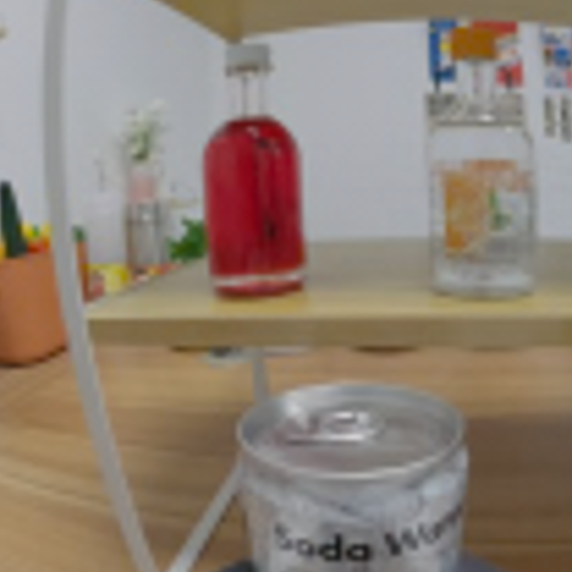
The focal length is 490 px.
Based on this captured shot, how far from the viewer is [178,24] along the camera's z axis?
1.690 metres

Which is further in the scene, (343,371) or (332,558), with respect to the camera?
(343,371)

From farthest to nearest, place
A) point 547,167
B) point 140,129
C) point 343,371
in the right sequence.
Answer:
1. point 547,167
2. point 140,129
3. point 343,371

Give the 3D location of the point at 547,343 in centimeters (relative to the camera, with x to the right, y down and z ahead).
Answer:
(8.0, 1.7, 13.2)

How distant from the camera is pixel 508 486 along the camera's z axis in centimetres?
27.8

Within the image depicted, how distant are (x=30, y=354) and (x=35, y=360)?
0.017 m

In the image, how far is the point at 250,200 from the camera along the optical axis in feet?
0.563

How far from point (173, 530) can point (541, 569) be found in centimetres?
22.2

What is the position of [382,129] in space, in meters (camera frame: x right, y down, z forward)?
(0.377, -0.645, 1.861)

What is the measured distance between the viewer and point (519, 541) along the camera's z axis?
0.735 feet

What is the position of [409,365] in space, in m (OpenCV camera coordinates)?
(0.135, 0.087, 0.510)

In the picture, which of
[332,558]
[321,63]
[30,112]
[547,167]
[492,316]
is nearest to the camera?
[332,558]

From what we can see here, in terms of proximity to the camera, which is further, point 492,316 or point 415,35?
point 415,35

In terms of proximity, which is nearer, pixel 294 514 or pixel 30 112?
pixel 294 514

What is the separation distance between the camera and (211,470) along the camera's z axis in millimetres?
342

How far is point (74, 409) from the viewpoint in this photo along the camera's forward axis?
462mm

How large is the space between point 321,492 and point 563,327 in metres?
0.096

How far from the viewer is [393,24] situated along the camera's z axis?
175.4 cm

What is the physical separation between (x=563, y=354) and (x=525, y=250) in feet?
1.395

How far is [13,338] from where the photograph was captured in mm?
592

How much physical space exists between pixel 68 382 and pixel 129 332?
433mm

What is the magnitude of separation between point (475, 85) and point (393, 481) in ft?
0.440

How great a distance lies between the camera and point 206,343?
16.3cm
